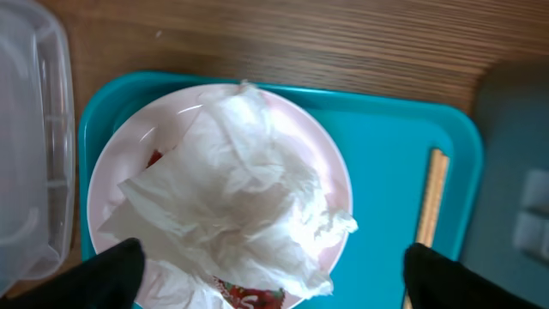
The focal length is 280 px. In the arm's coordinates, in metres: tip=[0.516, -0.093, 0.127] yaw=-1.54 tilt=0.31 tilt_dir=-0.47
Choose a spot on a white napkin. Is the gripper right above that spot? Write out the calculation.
White napkin: at (227, 198)
Going straight down, the gripper lands at: (253, 179)
Offset right in the image ≈ -0.017 m
Offset up in the image ≈ -0.012 m
Image right, in the arm's axes = (cos(yaw), sin(yaw)) = (cos(-1.54), sin(-1.54)) = (0.031, -1.000)
Image up, in the arm's axes = (-sin(yaw), cos(yaw)) = (1.000, 0.031)
Move = offset right × image right + offset up × image up = -0.017 × (0.031, -1.000) + (-0.012) × (1.000, 0.031) = (-0.013, 0.017) m
New position = tip + move = (0.516, -0.093) + (-0.013, 0.017) = (0.503, -0.076) m
Distance to move = √((-0.013)² + 0.017²) = 0.021 m
Lined up (within 0.02 m)? 0.021 ≥ 0.02, so no
